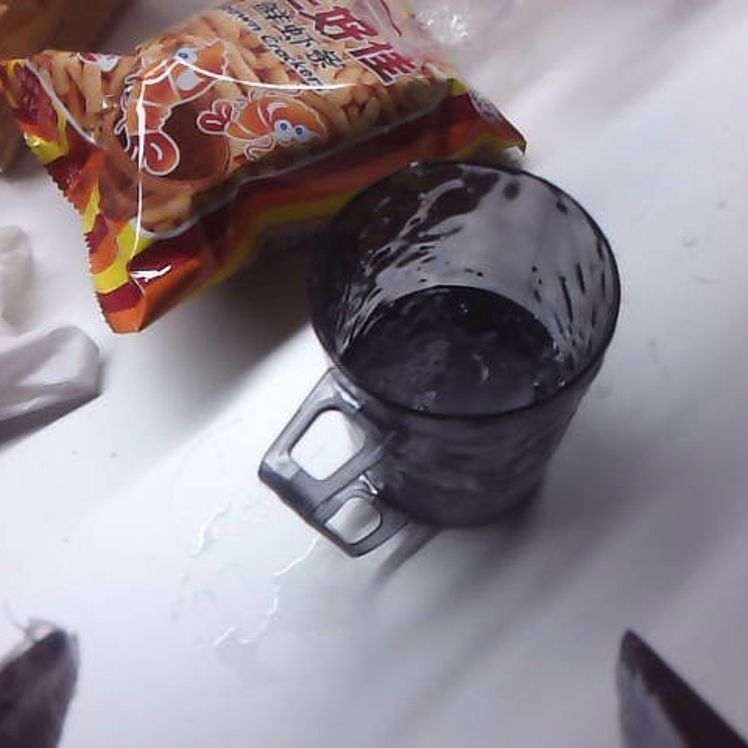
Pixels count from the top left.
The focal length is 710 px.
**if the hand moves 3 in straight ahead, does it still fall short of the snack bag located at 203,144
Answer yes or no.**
Yes.

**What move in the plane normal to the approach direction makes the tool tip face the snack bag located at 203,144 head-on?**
Left by 2.4 in, up by 1.3 in.

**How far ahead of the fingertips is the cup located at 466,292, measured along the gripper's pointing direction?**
About 6.1 in.

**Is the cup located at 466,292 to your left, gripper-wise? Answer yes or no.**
No.

